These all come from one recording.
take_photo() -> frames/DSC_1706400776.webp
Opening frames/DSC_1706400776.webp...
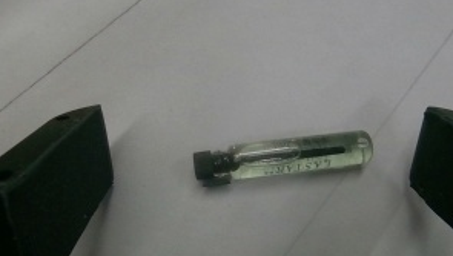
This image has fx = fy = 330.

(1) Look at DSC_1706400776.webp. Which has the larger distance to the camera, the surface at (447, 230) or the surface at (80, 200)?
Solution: The surface at (447, 230)
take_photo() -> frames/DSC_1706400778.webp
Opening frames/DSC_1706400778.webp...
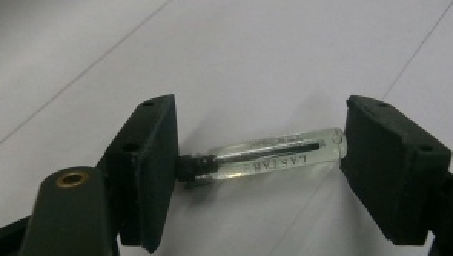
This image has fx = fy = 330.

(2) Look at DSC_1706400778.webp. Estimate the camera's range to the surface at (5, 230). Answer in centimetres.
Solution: 7.0 cm
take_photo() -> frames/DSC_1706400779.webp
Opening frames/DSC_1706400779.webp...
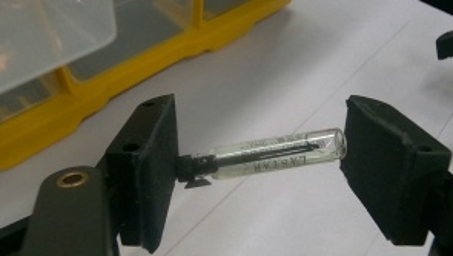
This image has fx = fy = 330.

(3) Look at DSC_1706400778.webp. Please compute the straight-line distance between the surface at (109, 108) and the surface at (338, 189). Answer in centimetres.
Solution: 8.5 cm
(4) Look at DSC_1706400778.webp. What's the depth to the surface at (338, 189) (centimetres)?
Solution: 10.9 cm
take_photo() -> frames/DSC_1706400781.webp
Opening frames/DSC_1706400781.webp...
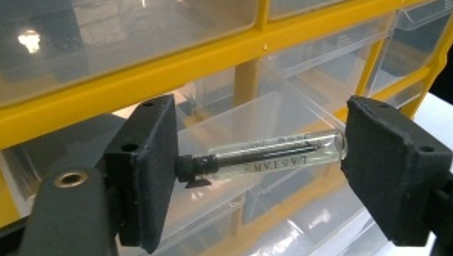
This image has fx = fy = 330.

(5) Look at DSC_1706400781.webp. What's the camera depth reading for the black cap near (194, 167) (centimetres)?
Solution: 9.1 cm
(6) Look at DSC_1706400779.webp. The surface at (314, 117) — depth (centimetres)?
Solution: 28.1 cm
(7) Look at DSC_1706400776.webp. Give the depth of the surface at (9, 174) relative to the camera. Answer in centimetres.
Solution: 6.0 cm
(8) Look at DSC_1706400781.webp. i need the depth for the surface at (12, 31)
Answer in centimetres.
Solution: 10.4 cm
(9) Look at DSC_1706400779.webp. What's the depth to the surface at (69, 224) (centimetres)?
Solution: 6.1 cm
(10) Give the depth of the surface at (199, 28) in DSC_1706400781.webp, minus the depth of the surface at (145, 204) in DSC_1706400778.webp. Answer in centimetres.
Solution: 6.3 cm
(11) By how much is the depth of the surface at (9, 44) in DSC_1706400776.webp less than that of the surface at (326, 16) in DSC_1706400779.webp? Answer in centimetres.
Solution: 27.1 cm
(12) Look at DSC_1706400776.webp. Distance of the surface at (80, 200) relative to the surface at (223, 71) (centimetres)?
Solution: 6.2 cm
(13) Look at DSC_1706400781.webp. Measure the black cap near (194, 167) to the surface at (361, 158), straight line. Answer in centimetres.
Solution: 4.9 cm
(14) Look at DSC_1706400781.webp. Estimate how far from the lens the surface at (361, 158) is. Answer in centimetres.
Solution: 9.7 cm
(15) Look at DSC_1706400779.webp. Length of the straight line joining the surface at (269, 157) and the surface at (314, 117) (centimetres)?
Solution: 20.0 cm
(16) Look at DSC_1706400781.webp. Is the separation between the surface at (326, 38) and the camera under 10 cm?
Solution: No
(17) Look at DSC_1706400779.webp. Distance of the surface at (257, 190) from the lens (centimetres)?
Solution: 23.0 cm
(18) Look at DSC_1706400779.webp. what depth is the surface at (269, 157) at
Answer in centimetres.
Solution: 9.1 cm
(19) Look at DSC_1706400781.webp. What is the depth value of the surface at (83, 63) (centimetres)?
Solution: 12.0 cm
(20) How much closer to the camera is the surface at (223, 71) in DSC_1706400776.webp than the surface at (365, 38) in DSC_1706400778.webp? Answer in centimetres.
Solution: 2.3 cm
